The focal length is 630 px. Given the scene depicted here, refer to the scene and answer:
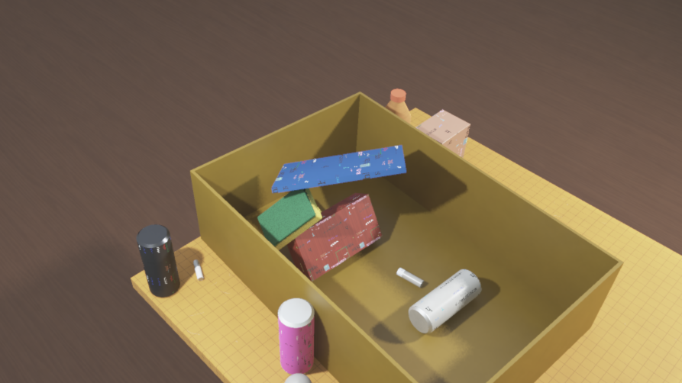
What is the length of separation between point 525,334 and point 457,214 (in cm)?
26.4

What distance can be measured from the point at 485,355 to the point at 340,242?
314 millimetres

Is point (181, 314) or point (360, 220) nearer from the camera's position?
point (181, 314)

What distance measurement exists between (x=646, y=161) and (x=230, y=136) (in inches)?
70.17

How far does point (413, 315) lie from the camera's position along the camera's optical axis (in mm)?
1048

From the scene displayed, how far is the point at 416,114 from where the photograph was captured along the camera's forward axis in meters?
1.54

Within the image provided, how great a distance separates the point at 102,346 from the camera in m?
1.92

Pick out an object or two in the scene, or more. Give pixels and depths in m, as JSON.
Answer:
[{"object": "can", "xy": [296, 336], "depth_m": 0.919}, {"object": "battery", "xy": [410, 277], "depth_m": 1.131}]

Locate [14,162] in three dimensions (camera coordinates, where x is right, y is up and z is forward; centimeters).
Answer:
(-131.0, 11.8, 253.4)

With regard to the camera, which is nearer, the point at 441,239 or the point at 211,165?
the point at 211,165

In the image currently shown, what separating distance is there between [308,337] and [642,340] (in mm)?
576

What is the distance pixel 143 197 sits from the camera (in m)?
2.41

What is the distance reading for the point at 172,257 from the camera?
1.06 metres

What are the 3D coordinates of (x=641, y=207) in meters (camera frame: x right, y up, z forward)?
(1.179, -0.064, 2.472)

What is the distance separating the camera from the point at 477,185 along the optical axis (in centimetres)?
113.8

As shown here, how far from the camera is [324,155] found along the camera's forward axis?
131.7 centimetres

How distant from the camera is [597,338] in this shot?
3.504 ft

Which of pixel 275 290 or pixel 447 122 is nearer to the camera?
pixel 275 290
